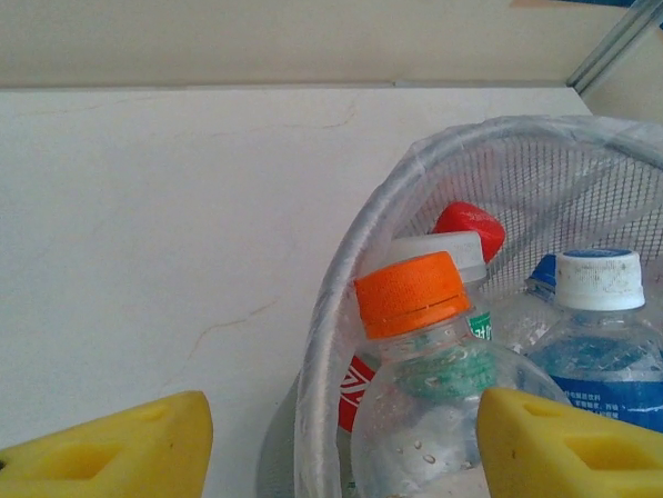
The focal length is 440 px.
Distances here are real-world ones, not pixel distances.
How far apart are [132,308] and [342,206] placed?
23.9cm

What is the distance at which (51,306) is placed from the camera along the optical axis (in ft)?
1.17

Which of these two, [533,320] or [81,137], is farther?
[81,137]

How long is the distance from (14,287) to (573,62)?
0.88m

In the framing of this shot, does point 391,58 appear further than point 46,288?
Yes

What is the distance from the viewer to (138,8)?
442mm

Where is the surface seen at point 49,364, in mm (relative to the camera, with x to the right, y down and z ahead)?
(-217, 88, 335)

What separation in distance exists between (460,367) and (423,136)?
1.616 feet

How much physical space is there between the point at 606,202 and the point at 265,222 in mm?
312

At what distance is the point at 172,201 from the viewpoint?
434 mm

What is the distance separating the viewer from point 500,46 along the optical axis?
0.67 metres

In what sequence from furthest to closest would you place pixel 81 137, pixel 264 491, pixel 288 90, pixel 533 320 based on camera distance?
pixel 288 90, pixel 81 137, pixel 264 491, pixel 533 320

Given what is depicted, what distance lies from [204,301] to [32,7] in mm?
320

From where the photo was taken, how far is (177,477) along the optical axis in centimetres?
7.8

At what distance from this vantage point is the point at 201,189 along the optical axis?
450 millimetres

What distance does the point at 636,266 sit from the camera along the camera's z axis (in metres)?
0.17

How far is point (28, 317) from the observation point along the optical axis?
347mm

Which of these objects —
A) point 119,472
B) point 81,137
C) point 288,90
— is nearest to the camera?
point 119,472

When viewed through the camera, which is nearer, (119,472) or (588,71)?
(119,472)

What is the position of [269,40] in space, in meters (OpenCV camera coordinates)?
(-0.075, -0.251, 0.525)

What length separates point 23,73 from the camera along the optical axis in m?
0.46

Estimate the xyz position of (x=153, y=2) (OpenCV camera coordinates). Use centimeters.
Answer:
(-18.1, -25.0, 44.2)
